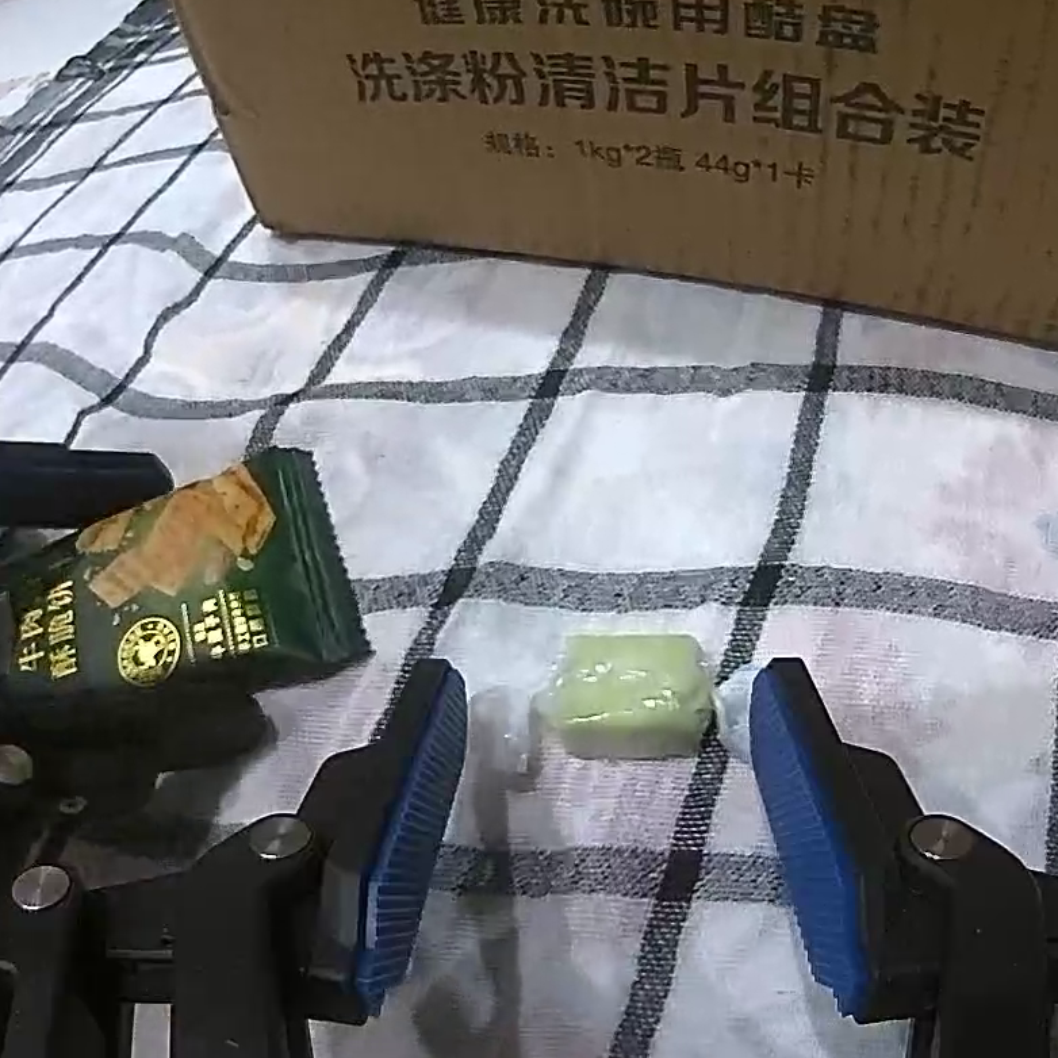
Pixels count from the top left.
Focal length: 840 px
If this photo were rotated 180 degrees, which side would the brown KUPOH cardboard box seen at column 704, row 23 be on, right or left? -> left
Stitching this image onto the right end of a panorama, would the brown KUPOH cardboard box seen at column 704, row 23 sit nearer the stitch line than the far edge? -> no
